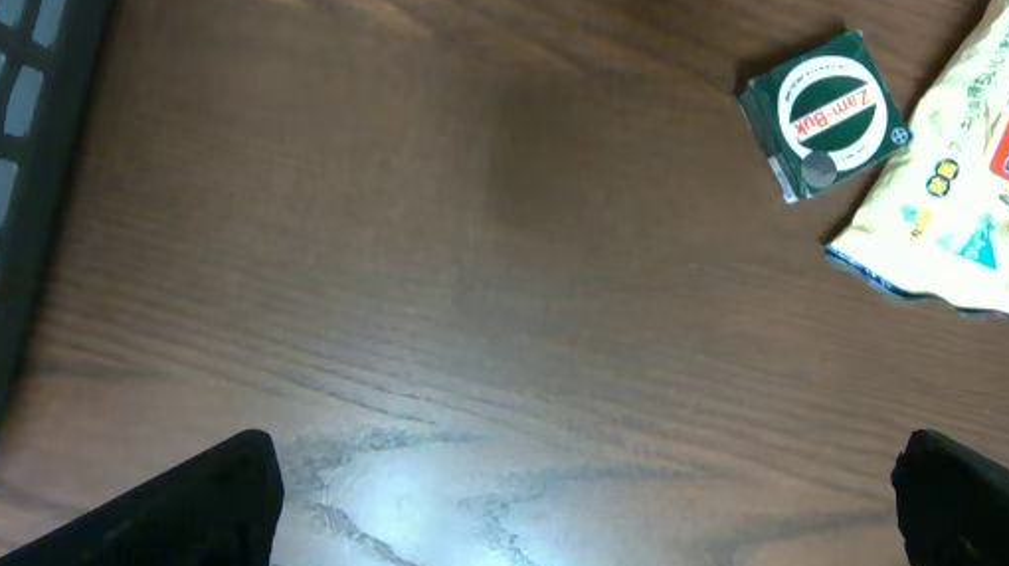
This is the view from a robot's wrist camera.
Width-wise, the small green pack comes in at 6.8 centimetres.
